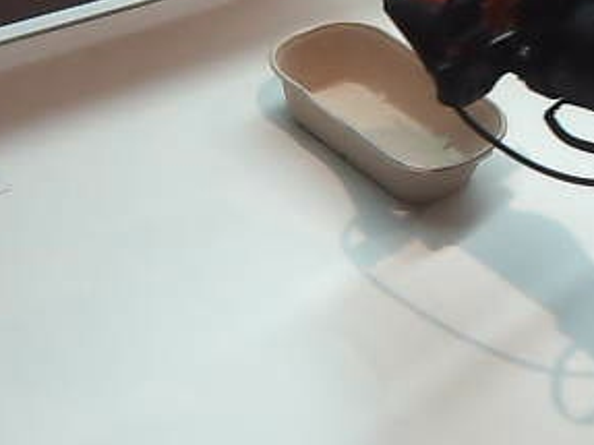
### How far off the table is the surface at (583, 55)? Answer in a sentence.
Its height is 0.195 m.

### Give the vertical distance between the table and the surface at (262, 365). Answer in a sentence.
Its height is 0.000 m.

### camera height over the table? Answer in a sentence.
It's 0.460 m up.

